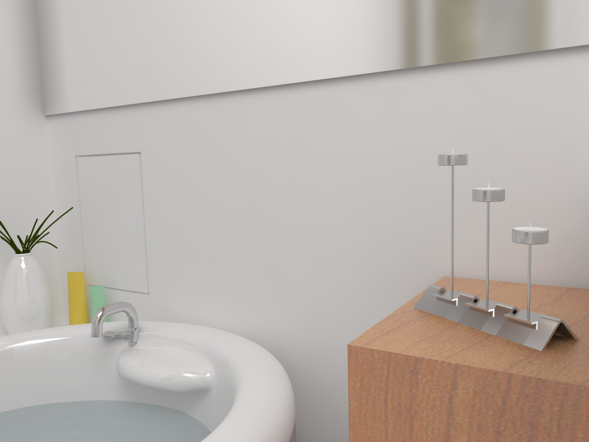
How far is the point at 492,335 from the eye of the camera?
54 centimetres

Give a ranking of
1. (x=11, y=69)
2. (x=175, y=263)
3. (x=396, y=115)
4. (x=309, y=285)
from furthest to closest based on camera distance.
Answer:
(x=11, y=69), (x=175, y=263), (x=309, y=285), (x=396, y=115)

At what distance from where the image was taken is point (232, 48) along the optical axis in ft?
3.25

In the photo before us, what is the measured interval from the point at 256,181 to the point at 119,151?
403mm

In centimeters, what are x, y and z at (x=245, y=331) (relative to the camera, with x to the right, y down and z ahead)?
(-10, 23, 106)

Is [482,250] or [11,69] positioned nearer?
[482,250]

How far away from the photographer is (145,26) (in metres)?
1.11

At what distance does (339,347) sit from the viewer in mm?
945

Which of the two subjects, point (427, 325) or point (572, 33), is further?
point (572, 33)

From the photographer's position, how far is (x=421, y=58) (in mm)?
801

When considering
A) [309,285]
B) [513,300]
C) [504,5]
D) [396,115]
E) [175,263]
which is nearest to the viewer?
[513,300]

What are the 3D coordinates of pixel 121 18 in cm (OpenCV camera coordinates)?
(-39, -45, 114)

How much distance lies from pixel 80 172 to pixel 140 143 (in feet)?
0.76

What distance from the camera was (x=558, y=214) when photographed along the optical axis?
0.73 metres

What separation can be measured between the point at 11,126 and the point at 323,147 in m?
0.83

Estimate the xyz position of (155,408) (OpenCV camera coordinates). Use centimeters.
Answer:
(-27, 37, 100)

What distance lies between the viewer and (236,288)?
3.48ft

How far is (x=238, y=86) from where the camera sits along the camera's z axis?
99 cm

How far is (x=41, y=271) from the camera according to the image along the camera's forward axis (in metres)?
1.22

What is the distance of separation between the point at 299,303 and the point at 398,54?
48 centimetres

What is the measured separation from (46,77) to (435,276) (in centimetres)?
109

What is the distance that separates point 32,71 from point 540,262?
125cm

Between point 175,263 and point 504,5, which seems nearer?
point 504,5
